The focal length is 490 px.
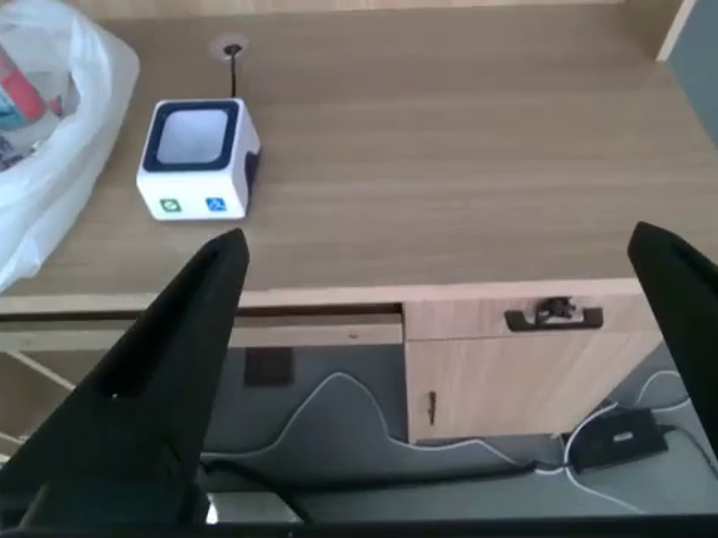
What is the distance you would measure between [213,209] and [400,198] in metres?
0.20

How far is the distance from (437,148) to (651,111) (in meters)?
0.27

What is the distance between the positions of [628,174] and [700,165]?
8.4 cm

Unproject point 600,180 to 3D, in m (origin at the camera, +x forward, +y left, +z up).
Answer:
(0.516, -0.266, 0.098)

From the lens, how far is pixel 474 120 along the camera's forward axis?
58.9 centimetres

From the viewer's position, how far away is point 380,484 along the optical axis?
1.02 metres

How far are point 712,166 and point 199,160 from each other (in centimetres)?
55.3

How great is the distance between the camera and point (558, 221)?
491 millimetres

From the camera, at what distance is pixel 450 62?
65.5cm

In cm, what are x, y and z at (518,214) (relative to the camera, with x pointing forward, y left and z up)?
(50.2, -16.8, 5.8)

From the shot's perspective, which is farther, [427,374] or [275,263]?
[427,374]

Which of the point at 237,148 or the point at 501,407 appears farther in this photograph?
the point at 501,407

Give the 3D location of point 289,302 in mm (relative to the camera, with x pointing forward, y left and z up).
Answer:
(488, 67, -33)

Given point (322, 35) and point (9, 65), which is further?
point (322, 35)

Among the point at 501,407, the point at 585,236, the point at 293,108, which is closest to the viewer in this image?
the point at 585,236

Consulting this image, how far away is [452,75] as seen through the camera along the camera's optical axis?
639 mm

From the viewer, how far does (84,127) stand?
51.0cm

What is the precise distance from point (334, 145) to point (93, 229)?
273 mm

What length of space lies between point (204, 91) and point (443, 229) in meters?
0.38

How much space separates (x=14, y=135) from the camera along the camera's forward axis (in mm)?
578

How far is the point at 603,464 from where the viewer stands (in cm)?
105.1

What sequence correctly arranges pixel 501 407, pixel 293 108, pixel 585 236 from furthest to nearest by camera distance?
1. pixel 501 407
2. pixel 293 108
3. pixel 585 236

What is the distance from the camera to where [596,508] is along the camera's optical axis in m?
1.00
